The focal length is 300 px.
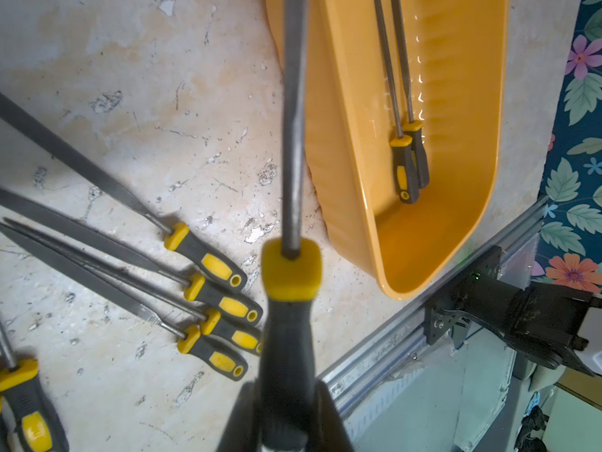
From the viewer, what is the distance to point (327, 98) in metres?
0.158

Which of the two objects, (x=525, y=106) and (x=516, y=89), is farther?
(x=525, y=106)

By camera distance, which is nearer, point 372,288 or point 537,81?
point 372,288

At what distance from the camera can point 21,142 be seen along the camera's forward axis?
12.7 cm

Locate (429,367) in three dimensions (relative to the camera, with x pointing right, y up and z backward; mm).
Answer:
(189, -196, -456)

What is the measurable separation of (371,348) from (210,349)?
213 millimetres

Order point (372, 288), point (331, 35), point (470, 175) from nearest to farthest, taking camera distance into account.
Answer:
point (331, 35)
point (470, 175)
point (372, 288)

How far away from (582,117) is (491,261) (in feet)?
0.982

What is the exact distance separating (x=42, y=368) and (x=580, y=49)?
2.559 feet

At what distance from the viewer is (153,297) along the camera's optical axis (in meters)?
0.176

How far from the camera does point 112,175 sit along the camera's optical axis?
0.152 m

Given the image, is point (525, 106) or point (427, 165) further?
point (525, 106)

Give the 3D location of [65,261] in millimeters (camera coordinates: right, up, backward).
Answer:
(-117, -16, -147)

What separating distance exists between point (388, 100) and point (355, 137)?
125 mm

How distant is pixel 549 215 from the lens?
62.4 centimetres

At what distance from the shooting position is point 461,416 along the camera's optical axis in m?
0.625

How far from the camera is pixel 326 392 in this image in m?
0.087

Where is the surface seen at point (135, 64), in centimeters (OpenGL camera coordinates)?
(-8.2, 7.4, -14.5)

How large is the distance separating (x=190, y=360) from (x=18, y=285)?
10.8cm

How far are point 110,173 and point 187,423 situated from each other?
17.7 centimetres

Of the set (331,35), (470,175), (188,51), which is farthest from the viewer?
(470,175)

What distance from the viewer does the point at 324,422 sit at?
73 mm

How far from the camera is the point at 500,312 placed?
40.0 cm
